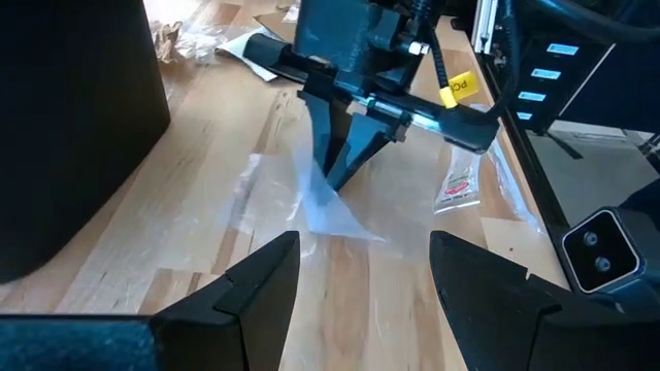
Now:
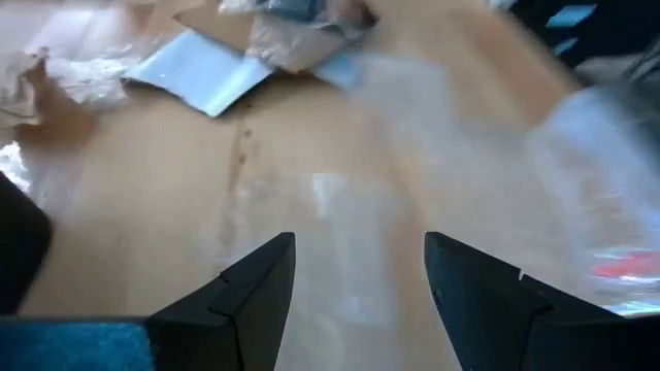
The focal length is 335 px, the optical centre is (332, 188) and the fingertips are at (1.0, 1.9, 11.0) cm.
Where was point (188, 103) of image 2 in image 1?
[253, 70]
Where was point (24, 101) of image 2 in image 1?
[159, 48]
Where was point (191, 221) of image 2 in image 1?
[243, 131]
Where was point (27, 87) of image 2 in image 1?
[164, 41]
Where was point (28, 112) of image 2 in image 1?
[163, 56]
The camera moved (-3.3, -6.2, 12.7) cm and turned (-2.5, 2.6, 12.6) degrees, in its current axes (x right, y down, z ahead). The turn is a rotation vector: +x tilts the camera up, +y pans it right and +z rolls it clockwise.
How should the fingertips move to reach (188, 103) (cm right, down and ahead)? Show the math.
In image 1: (253, 70)
Lens distortion: small
Without the rotation = (253, 70) rotated by (2.5, -2.6, -12.6) degrees = (209, 74)
Parallax in y = 74 - 103 = -29 px
Pixels from centre = 74 - 188 = -114 px
Depth = (focal length × move down - pixels from centre × move ahead) / parallax = (335 × (-6.2) - (-114) × 12.7) / (-29) = (-2077 - (-1447.8)) / (-29) = -629.2 / (-29) = 21.7 cm
Right of the camera = (x - centre x) × depth / focal length = (188 - 332) × 21.7 / 335 = -9.3 cm
Down from the camera = (y - centre y) × depth / focal length = (103 - 188) × 21.7 / 335 = -5.5 cm
Offset = (right, down, depth) - fingertips = (-9.3, -5.5, 21.7) - (1.0, 1.9, 11.0) = (-10.3, -7.4, 10.7) cm
Between the fingers? no
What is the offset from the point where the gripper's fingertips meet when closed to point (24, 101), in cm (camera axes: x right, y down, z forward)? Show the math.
In image 1: (159, 48)
Lens distortion: small
Without the rotation = (159, 48) rotated by (2.5, -2.6, -12.6) degrees = (107, 72)
Parallax in x = 107 - 24 = 83 px
Pixels from centre = 107 - 332 = -225 px
Depth = (focal length × move right - pixels from centre × move ahead) / parallax = (335 × (-3.3) - (-225) × 12.7) / 83 = (-1105.5 - (-2857.5)) / 83 = 1752 / 83 = 21.1 cm
Right of the camera ≈ -19.7 cm
Down from the camera ≈ -5.5 cm
Offset = (right, down, depth) - fingertips = (-19.7, -5.5, 21.1) - (1.0, 1.9, 11.0) = (-20.7, -7.4, 10.1) cm
Between the fingers? no
